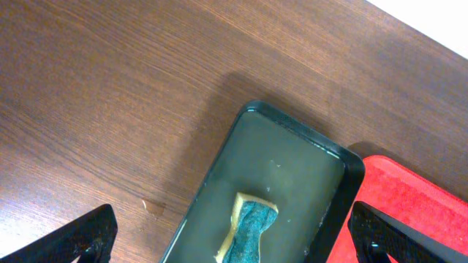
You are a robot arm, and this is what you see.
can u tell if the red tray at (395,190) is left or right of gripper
right

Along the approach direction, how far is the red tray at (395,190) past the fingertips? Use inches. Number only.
8

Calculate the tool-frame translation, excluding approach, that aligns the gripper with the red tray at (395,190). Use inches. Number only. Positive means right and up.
[10, -7]

